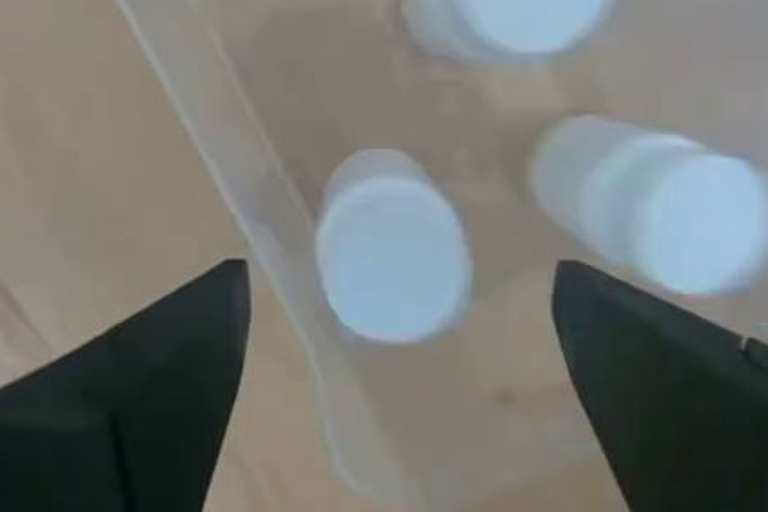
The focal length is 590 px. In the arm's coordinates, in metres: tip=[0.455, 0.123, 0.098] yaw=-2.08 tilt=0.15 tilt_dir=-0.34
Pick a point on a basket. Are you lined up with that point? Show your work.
Basket: pixel (189, 75)
Spot straight below the gripper: (388, 229)
Error right in the picture ≈ -0.067 m
Error up in the picture ≈ 0.034 m
Picture right, in the arm's axes = (cos(yaw), sin(yaw)) = (cos(-2.08), sin(-2.08)) = (-0.487, -0.873)
Picture up, in the arm's axes = (-sin(yaw), cos(yaw)) = (0.873, -0.487)
Move = error right × picture right + error up × picture up = -0.067 × (-0.487, -0.873) + 0.034 × (0.873, -0.487) = (0.062, 0.042) m
Goal = tip + move = (0.455, 0.123) + (0.062, 0.042) = (0.517, 0.165) m
Length of the move = √(0.062² + 0.042²) = 0.075 m
Lined up (within 0.02 m)? 0.075 ≥ 0.02, so no
